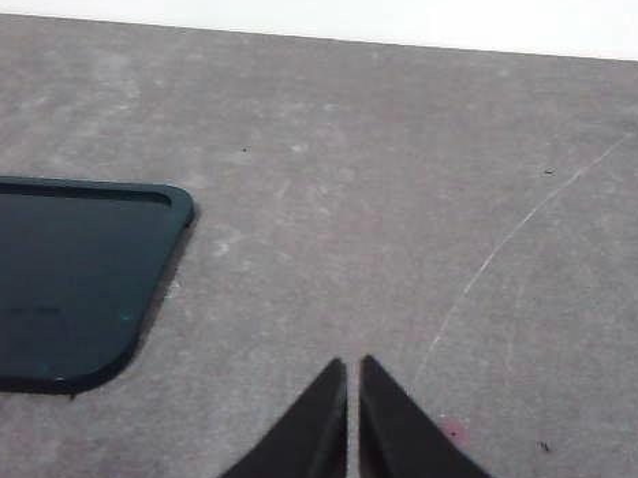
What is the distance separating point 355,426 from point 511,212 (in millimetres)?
205

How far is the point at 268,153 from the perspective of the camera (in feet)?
1.48

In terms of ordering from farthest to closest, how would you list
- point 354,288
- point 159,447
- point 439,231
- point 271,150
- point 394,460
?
point 271,150 > point 439,231 > point 354,288 > point 159,447 > point 394,460

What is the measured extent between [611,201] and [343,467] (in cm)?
36.6

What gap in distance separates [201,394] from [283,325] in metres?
0.05

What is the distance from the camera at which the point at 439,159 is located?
17.91 inches

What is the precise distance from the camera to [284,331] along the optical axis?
0.30 m

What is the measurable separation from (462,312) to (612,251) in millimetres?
118

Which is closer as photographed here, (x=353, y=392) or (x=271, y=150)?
(x=353, y=392)

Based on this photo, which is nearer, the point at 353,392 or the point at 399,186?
the point at 353,392

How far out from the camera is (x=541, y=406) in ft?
0.87

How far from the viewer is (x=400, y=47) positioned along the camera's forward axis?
67.3 cm

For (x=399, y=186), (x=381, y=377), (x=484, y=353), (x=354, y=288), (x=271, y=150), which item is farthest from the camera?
(x=271, y=150)

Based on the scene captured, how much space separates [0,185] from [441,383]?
11.54 inches

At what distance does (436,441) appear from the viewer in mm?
87

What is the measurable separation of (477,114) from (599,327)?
0.27 m

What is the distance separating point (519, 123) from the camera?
20.38 inches

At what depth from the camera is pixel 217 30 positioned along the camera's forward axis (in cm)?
68.4

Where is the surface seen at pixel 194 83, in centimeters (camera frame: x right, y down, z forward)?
(-11.0, -13.8, 55.2)

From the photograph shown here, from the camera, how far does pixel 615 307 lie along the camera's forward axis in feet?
1.05

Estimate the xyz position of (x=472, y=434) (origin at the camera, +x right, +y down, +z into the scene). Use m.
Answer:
(0.063, 0.080, 0.251)

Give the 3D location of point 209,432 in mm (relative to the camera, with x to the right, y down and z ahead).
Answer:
(-43, 77, 249)
